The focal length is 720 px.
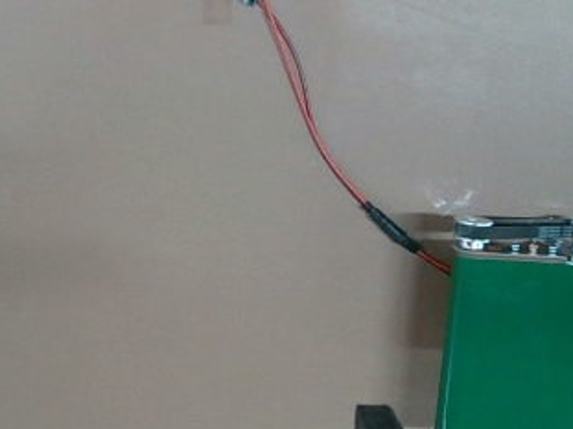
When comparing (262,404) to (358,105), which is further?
(262,404)

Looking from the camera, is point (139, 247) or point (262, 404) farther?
point (262, 404)

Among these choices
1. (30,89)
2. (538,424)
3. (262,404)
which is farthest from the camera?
(262,404)

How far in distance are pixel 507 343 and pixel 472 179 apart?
0.133m

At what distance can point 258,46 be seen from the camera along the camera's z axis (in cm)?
56.7

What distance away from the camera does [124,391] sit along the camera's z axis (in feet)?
2.021

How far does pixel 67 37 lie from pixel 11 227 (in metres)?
0.164

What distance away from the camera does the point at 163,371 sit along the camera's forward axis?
616 millimetres

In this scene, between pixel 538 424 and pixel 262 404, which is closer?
pixel 538 424

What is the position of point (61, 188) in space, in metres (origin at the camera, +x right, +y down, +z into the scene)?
(-0.185, -0.021, 0.571)

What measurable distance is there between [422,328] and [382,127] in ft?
0.581

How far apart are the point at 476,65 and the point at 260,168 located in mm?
193

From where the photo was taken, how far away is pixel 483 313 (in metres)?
0.569

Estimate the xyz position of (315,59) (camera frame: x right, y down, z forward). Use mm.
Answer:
(23, -125, 576)

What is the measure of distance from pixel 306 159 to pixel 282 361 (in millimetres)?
176

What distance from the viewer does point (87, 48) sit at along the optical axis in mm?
549

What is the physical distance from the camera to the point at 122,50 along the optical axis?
55.3 centimetres

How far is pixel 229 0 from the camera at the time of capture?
55.6cm

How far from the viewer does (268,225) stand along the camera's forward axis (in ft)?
1.972

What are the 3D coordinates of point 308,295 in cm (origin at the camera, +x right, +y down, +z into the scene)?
(1.7, 6.8, 61.9)

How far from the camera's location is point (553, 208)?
63.0 centimetres

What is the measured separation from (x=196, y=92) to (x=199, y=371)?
0.780ft

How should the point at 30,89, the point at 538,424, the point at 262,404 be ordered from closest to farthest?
1. the point at 30,89
2. the point at 538,424
3. the point at 262,404
